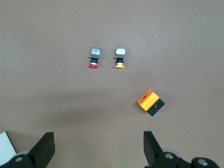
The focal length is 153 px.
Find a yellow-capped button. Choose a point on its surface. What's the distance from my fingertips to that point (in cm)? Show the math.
Where the fingertips would meet: at (98, 134), depth ≈ 16.4 cm
Yellow-capped button: at (120, 57), depth ≈ 60.2 cm
Forward = object depth − fingertip depth = 60.2 − 16.4 = 43.8 cm
Right of the fingertips ≈ 5.4 cm
Down from the fingertips ≈ -14.5 cm
Total distance = √(forward² + right² + down²) = √(43.8² + 5.4² + (-14.5)²) = 46.5 cm
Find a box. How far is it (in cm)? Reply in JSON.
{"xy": [151, 102], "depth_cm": 57.0}
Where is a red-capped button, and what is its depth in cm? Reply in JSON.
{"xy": [95, 57], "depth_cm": 60.0}
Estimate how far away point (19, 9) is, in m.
0.607
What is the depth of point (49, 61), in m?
0.629
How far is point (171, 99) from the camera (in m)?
0.645
